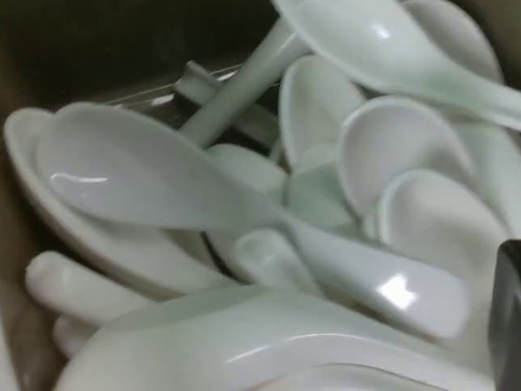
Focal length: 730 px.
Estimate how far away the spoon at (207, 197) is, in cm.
20.3
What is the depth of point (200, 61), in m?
0.317
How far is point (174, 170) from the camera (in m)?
0.213
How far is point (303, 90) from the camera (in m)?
0.241
